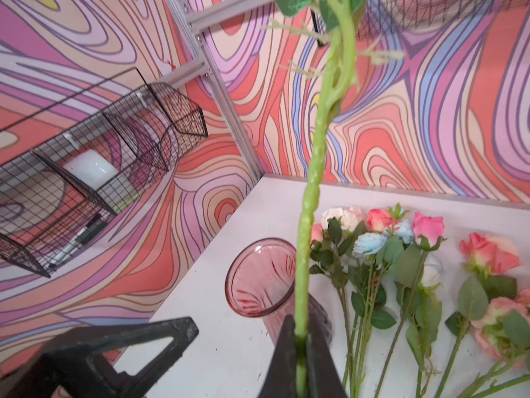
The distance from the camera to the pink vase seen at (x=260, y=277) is 0.318 metres.
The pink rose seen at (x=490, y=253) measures 0.054 metres across.
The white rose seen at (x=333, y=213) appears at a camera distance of 0.527 metres.
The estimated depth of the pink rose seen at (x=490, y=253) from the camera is 0.366 metres.
